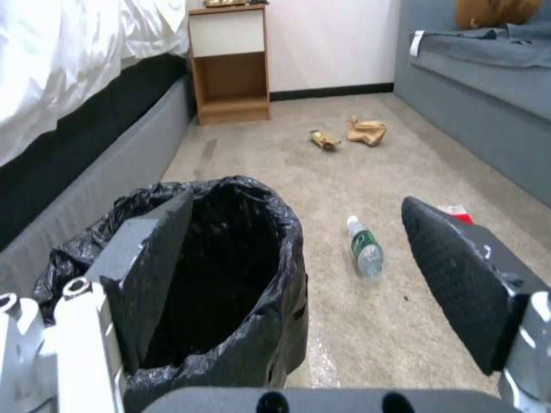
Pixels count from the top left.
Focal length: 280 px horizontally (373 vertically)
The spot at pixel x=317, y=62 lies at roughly 1768 millimetres from the camera.
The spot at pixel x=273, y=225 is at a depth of 339 millimetres.
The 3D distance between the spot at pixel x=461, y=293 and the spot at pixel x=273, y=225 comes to 252 millimetres.
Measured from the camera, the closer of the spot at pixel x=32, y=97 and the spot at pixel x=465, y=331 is the spot at pixel x=465, y=331.
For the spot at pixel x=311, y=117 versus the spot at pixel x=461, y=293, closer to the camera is the spot at pixel x=461, y=293.
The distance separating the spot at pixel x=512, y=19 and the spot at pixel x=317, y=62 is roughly 958 millimetres.
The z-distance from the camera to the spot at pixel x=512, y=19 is 1242 millimetres.
